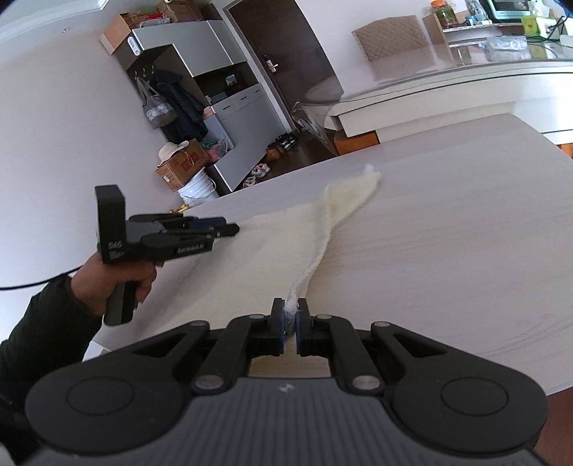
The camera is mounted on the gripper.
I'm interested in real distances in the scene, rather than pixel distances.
Operator: Find the distance between the point at x=427, y=169 and the point at x=462, y=368.
Robot: 0.278 meters.
Operator: Tell me the distance from the camera to the point at x=351, y=345.
Robot: 0.074 meters.
Operator: Find the distance between the point at x=246, y=50 and the point at x=330, y=285.
Robot: 3.626 meters.
Operator: What distance is the point at x=427, y=169 from the camera at?
Robot: 0.274 meters.
Operator: how far away is the point at x=164, y=204 from the camera in this shot
Robot: 2.093 meters.
Operator: Depth reading at the point at x=246, y=50?
Robot: 2.769 meters.
Operator: Quick one: the point at x=341, y=347 or the point at x=330, y=285, which is farther out from the camera?
Robot: The point at x=330, y=285.
